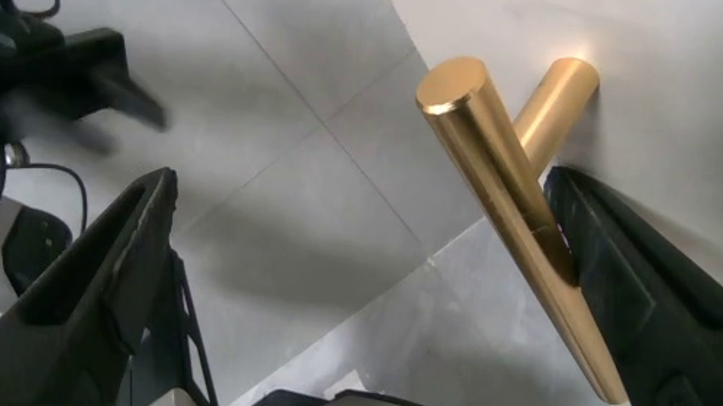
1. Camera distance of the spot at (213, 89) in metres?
0.552
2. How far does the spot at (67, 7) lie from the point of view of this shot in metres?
0.459
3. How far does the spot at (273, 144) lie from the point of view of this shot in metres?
0.622
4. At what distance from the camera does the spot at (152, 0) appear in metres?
0.474
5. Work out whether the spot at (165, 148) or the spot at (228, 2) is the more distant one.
spot at (165, 148)
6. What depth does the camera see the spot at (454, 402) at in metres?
0.813
